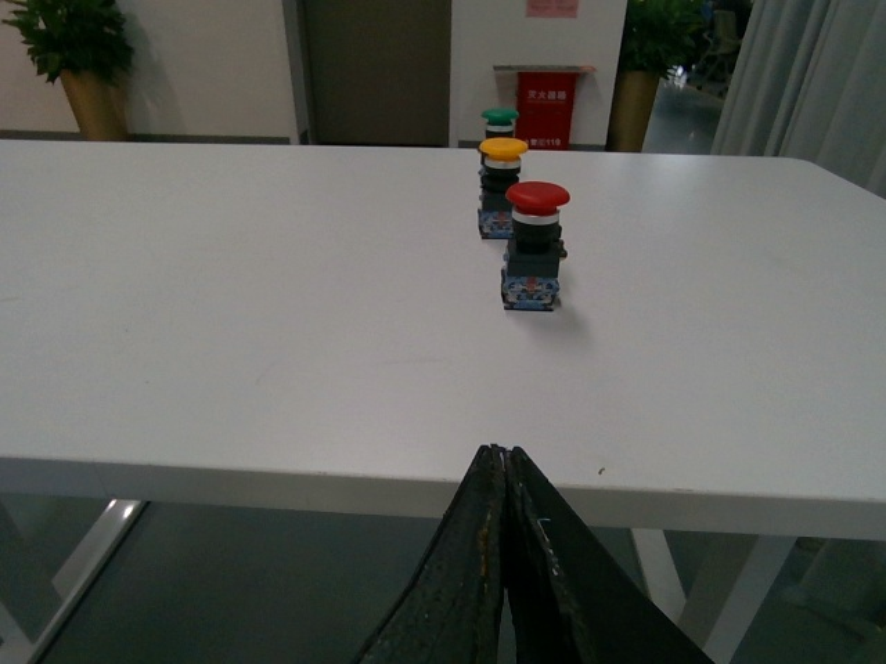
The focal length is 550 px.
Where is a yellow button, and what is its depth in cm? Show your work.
Position in the image: (496, 148)
Endpoints: (481, 149), (526, 149)
Span in pixels = 526 − 481 = 45 px
True span ≈ 3.6 cm
Depth = focal length × true span / span in pixels = 550 × 3.6 / 45 = 44.0 cm
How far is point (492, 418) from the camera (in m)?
0.28
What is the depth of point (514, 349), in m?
0.33
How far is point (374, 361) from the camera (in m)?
0.32
